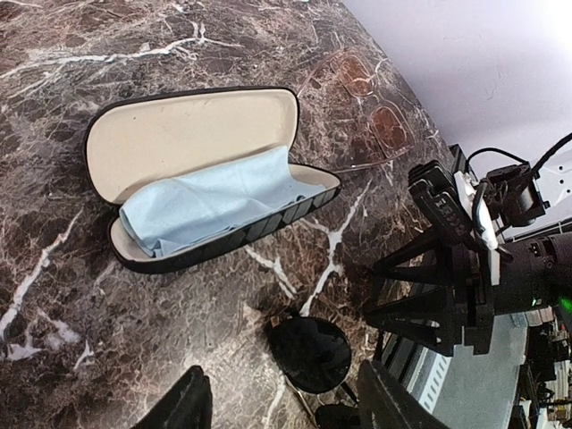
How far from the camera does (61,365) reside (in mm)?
119

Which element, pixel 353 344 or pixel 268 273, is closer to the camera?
pixel 268 273

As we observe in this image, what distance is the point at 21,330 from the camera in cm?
11.3

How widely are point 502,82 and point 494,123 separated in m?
0.090

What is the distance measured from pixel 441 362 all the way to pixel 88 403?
0.358 meters

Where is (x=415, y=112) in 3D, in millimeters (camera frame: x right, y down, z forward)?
(238, -180, 478)

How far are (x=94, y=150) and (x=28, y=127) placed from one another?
66mm

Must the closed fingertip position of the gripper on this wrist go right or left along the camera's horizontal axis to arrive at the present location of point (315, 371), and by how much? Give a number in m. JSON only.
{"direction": "right", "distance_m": 0.022}

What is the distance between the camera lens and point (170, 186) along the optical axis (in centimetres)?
16.5

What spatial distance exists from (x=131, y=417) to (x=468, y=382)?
427 millimetres

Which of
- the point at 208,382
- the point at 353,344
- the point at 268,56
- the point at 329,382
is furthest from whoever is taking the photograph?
the point at 268,56

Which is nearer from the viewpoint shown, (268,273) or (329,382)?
(329,382)

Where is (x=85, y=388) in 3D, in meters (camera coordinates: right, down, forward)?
(-0.103, 0.092, 0.123)

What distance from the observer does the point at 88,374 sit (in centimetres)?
12.6

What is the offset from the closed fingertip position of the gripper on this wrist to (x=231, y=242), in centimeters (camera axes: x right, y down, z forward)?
(-2.6, -4.1, 5.6)

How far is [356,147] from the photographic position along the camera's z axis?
32.6 centimetres

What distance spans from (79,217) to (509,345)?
741 millimetres

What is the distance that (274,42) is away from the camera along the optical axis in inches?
12.05

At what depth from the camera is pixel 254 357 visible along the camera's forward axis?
0.186 metres

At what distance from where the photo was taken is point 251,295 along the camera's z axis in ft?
0.655

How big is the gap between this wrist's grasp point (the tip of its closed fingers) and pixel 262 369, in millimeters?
106

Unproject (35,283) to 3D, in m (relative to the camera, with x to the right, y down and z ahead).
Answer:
(-0.129, 0.036, 0.125)

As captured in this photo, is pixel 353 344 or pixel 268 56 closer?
pixel 353 344

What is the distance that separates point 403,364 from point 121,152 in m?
0.303

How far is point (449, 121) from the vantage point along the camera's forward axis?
0.566m

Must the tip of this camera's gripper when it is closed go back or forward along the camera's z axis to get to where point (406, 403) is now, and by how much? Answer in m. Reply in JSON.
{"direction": "back", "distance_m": 0.030}

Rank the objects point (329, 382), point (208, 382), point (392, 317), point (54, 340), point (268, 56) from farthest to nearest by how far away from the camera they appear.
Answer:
point (268, 56) → point (392, 317) → point (329, 382) → point (54, 340) → point (208, 382)
